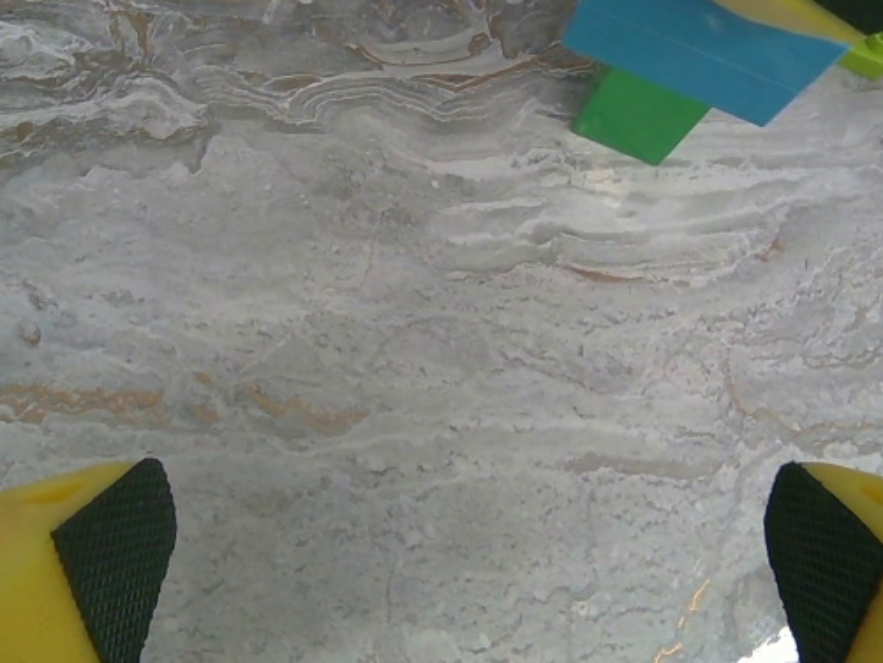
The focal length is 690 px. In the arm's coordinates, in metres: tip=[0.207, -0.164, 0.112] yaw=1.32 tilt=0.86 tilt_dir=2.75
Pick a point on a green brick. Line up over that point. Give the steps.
Green brick: pixel (642, 113)
Where the gripper would land: (408, 516)
Gap right in the picture ≈ 0.067 m
Gap up in the picture ≈ 0.115 m
Picture right, in the arm's axes = (cos(yaw), sin(yaw)) = (cos(1.32), sin(1.32)) = (0.248, 0.969)
Picture up, in the arm's axes = (-sin(yaw), cos(yaw)) = (-0.969, 0.248)
Move = gap right × picture right + gap up × picture up = 0.067 × (0.248, 0.969) + 0.115 × (-0.969, 0.248) = (-0.095, 0.093) m
Target = tip + move = (0.207, -0.164) + (-0.095, 0.093) = (0.112, -0.071) m
Length of the move = √((-0.095)² + 0.093²) = 0.133 m
Already lined up (within 0.02 m)? 0.133 ≥ 0.02, so no
